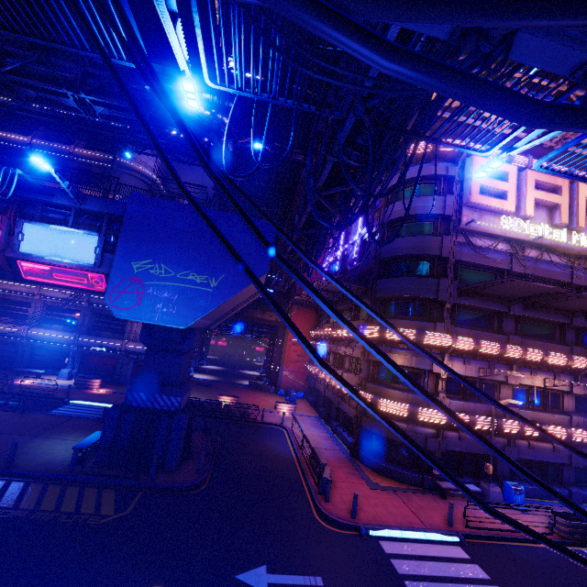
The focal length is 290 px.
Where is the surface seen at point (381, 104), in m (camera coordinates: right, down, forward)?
(1.71, -3.71, 5.75)

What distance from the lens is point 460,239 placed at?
20156 millimetres

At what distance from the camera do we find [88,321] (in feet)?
106

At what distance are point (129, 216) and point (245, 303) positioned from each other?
972 centimetres

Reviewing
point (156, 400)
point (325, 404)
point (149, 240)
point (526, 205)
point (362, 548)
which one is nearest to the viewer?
point (362, 548)

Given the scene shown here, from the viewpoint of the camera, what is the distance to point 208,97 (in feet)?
156

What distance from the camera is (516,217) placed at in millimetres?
20094

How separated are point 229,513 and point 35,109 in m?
36.1

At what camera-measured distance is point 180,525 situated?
38.0 feet

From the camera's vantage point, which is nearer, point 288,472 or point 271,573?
point 271,573

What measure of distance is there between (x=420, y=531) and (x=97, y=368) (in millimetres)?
33309

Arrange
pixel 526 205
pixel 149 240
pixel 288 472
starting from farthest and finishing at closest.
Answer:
pixel 526 205, pixel 288 472, pixel 149 240

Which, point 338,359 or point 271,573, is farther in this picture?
point 338,359

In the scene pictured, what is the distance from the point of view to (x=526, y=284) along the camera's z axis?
652 inches

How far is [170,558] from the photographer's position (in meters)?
9.89

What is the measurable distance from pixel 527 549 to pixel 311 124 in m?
22.9

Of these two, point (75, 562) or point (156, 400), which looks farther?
point (156, 400)

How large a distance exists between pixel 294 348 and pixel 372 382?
68.3 ft

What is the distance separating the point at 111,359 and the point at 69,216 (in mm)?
23322

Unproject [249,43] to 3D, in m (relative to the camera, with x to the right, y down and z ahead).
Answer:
(-1.76, -10.12, 11.88)

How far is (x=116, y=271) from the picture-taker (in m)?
13.9

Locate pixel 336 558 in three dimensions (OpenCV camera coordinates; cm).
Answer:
(161, 1000, 1109)

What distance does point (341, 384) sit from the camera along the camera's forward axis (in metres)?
1.33
